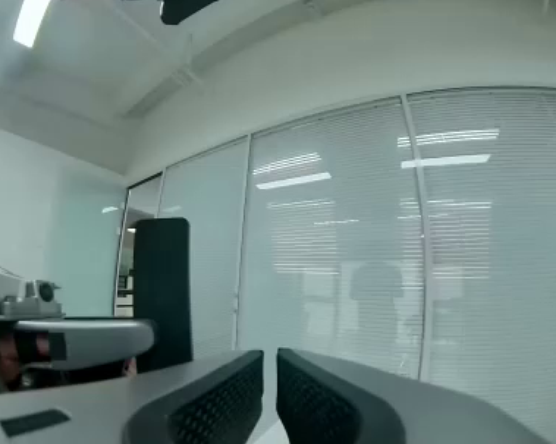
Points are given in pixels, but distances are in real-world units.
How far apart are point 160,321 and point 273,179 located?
1341mm

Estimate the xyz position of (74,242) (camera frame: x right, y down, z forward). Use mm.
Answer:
(-2283, 173, 1955)

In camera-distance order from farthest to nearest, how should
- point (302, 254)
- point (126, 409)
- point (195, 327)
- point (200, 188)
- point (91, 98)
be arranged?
point (91, 98), point (200, 188), point (195, 327), point (302, 254), point (126, 409)

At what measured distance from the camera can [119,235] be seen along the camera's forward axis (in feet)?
7.99

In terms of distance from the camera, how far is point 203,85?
215.0 centimetres

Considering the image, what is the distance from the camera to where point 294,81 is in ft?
5.07

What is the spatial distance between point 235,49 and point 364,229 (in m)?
2.18

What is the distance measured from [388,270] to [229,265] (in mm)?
965

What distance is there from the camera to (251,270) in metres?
1.34

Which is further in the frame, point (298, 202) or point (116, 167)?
point (116, 167)

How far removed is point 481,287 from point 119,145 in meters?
3.67

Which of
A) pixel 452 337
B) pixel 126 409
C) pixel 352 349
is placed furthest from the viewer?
pixel 352 349

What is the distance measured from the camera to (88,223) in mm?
2115

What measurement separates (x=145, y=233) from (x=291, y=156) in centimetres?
134.8

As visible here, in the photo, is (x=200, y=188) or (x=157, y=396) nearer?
(x=157, y=396)

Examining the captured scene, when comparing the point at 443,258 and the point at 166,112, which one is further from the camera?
the point at 166,112

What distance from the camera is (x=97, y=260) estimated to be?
2170mm

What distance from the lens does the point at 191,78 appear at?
2.11 metres

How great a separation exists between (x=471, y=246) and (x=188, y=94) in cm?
283.6

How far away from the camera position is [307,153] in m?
1.37

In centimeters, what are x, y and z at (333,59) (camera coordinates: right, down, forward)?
(40.0, -119.3, 142.3)

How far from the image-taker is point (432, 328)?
31.86 inches

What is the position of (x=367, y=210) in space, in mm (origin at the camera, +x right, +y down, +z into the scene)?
(463, -66, 1107)
